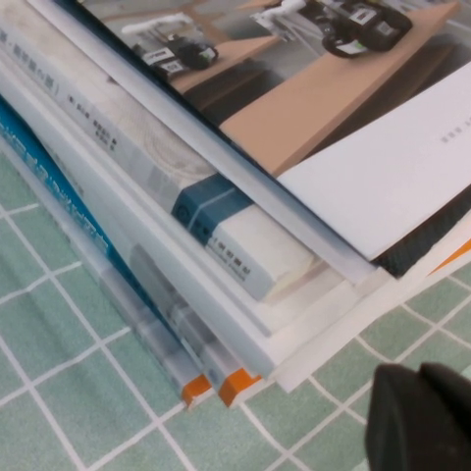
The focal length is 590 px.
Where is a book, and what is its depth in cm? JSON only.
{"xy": [218, 215], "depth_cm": 21.4}
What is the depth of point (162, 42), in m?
0.257
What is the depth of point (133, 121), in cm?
23.6
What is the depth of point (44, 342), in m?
0.273
